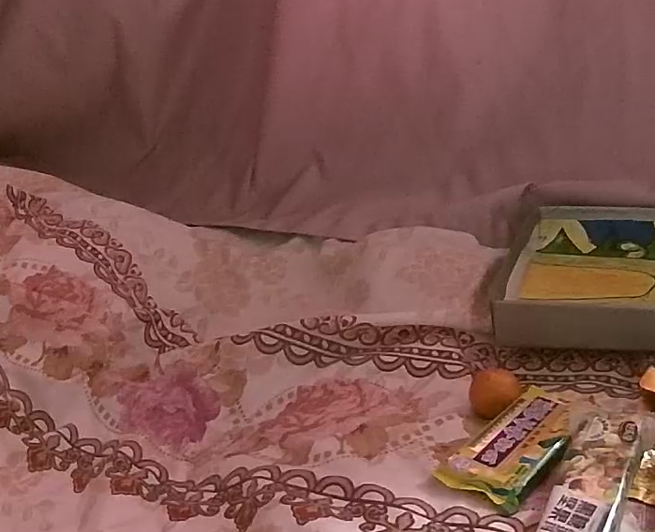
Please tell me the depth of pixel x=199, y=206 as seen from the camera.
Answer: About 94.5 centimeters.
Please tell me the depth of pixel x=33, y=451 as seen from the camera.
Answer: About 48.3 centimeters.
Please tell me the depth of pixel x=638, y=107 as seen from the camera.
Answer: About 71.2 centimeters.
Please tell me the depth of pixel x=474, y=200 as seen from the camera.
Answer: About 72.9 centimeters.
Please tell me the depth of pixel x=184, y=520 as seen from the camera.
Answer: About 40.7 centimeters.
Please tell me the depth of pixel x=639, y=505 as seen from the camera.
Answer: About 33.5 centimeters.
